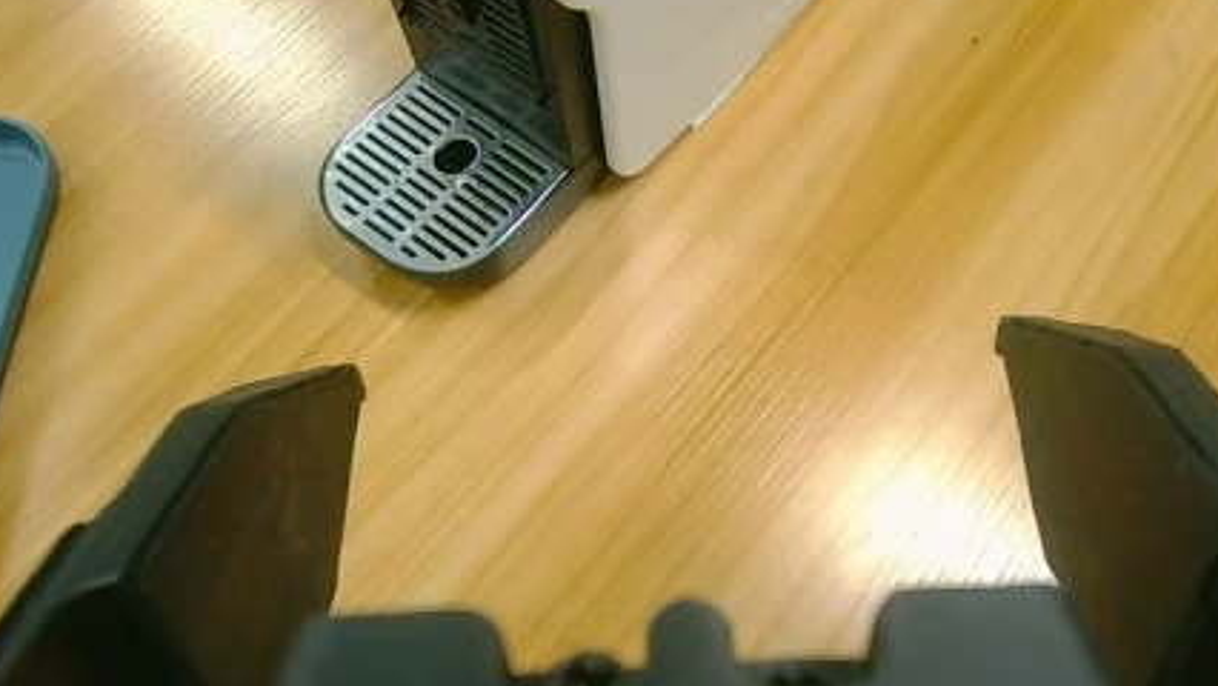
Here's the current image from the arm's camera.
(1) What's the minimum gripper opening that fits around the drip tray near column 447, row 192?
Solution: roughly 8.8cm
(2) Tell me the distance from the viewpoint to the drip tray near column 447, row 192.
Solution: roughly 33.4cm
